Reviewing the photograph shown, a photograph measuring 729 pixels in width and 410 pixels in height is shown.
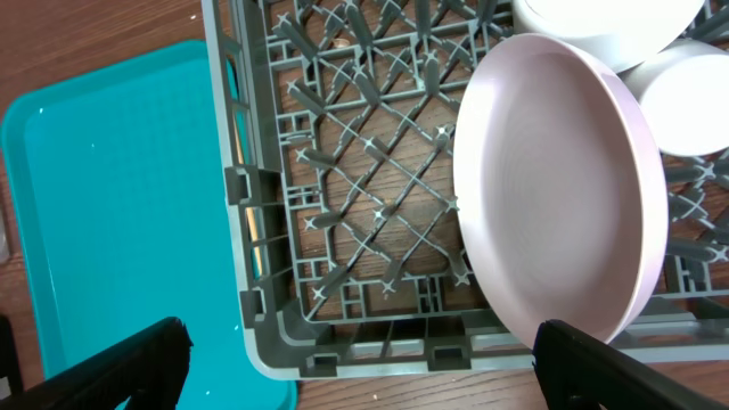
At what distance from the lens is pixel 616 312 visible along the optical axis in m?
0.167

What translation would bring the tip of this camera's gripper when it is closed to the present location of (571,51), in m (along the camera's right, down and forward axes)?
(0.094, -0.103, 0.070)

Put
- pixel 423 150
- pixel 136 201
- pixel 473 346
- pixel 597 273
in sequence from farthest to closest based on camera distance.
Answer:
1. pixel 136 201
2. pixel 423 150
3. pixel 473 346
4. pixel 597 273

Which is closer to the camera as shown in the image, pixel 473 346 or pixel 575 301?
pixel 575 301

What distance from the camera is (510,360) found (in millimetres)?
244

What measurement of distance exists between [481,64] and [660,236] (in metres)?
0.149

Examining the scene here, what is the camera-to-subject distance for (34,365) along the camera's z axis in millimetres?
444

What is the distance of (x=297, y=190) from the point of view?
36.5 centimetres

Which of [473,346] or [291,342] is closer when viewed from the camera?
[473,346]

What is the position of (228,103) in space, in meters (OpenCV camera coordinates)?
(-0.102, -0.077, 0.284)

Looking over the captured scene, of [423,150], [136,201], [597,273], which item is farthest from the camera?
[136,201]

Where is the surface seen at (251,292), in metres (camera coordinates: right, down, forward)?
(-0.085, 0.068, 0.283)

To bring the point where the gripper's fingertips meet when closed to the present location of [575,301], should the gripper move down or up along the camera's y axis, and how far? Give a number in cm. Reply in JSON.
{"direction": "down", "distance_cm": 2.1}

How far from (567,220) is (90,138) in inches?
19.12

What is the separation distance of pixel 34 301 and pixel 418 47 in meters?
0.507

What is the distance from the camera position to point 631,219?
162 millimetres

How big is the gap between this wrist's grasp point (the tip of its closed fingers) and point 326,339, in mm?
260

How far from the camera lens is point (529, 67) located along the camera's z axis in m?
0.215

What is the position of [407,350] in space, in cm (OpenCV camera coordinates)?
(3.5, 11.3, 28.4)

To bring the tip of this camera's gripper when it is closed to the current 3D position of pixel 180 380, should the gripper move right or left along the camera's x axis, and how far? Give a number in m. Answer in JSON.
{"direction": "left", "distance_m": 0.046}

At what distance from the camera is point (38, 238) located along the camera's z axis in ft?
1.418

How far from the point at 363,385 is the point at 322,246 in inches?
5.71

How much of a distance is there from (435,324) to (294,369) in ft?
0.429

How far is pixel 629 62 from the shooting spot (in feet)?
0.777

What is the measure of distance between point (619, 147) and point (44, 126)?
564mm

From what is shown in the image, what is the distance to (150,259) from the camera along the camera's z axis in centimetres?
40.7

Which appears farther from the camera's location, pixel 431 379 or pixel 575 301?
pixel 431 379
